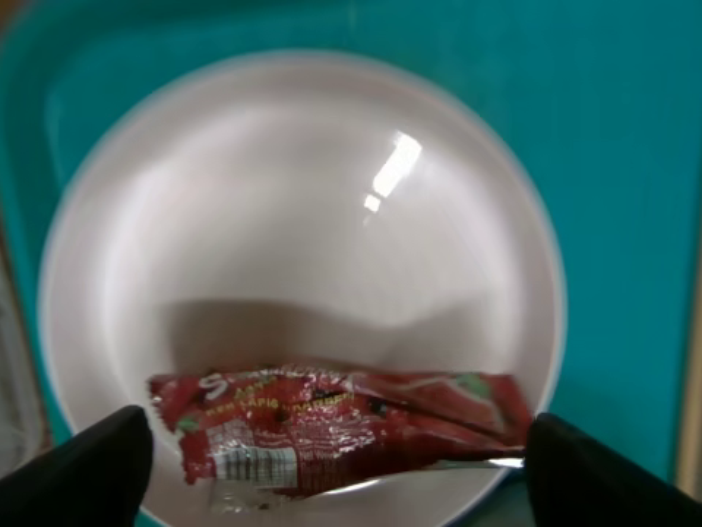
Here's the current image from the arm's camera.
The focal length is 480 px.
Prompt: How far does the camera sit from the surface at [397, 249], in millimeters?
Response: I'd say 184 millimeters.

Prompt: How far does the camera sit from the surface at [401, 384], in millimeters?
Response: I'd say 174 millimeters.

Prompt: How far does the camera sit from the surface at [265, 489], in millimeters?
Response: I'd say 182 millimeters.

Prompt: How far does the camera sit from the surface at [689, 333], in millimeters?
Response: I'd say 198 millimeters.

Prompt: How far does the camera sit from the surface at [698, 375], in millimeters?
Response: I'd say 197 millimeters.

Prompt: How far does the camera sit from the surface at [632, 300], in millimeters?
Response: I'd say 196 millimeters.

